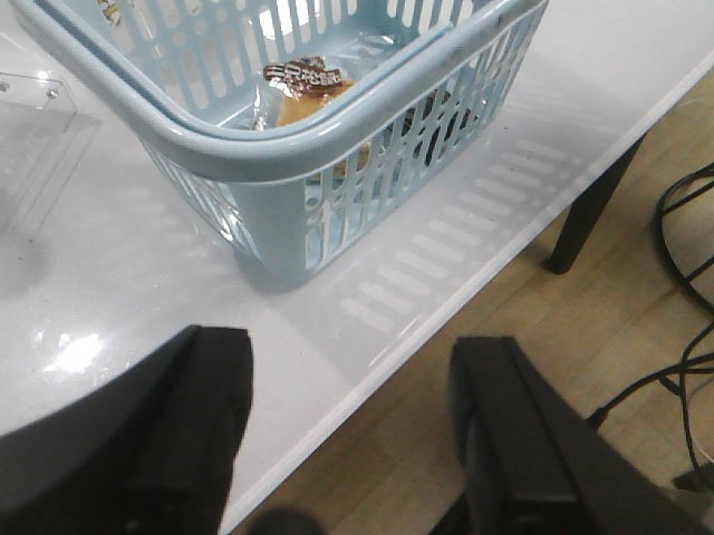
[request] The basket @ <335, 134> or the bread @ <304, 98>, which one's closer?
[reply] The basket
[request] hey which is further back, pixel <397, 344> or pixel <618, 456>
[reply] Pixel <397, 344>
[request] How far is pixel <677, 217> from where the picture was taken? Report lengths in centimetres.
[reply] 138.2 centimetres
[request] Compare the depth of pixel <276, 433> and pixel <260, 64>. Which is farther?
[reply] Pixel <260, 64>
